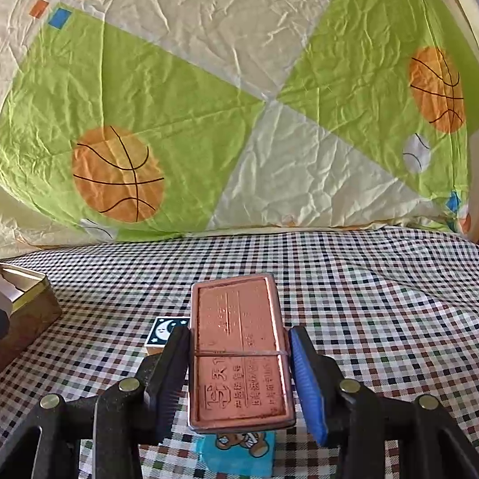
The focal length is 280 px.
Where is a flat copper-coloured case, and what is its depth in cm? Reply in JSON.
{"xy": [238, 356], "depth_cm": 10.8}
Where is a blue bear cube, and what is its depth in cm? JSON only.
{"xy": [238, 452], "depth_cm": 11.6}
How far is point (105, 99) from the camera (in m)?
0.320
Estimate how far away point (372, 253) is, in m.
0.351
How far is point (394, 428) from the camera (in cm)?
6.0
